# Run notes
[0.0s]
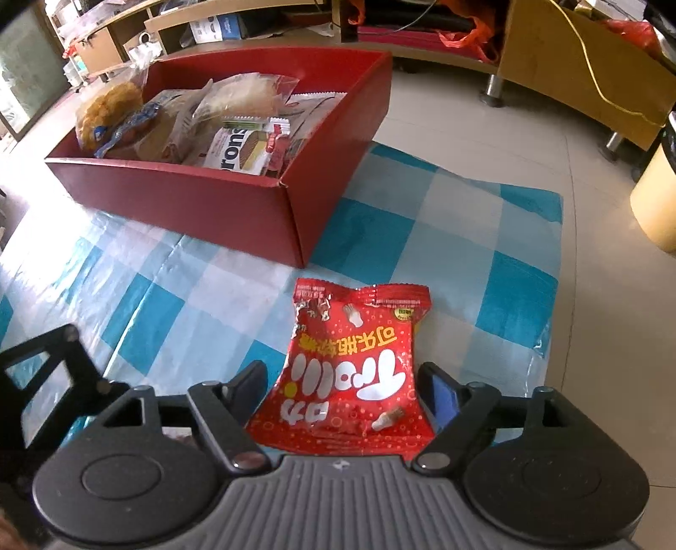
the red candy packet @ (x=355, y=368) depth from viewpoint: 137 millimeters
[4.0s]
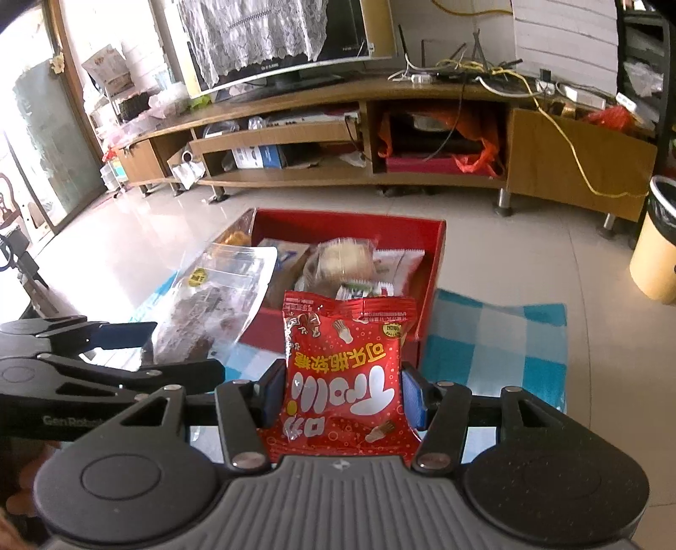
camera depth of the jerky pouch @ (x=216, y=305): 195 millimeters
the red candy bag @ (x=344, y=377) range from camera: 134 millimeters
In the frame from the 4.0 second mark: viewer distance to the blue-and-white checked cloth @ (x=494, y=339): 300 millimeters
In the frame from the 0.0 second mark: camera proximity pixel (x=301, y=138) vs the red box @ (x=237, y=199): the red box @ (x=237, y=199)
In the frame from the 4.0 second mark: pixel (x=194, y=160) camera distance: 1190 millimeters
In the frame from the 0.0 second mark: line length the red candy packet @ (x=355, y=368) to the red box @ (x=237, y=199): 96 millimeters
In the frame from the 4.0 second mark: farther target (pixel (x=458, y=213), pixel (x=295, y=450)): pixel (x=458, y=213)
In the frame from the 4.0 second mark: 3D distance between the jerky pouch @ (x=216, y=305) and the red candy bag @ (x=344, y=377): 107 millimeters
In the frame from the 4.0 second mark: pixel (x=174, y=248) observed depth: 1075 millimeters
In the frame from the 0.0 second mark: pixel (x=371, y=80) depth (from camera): 178 millimeters
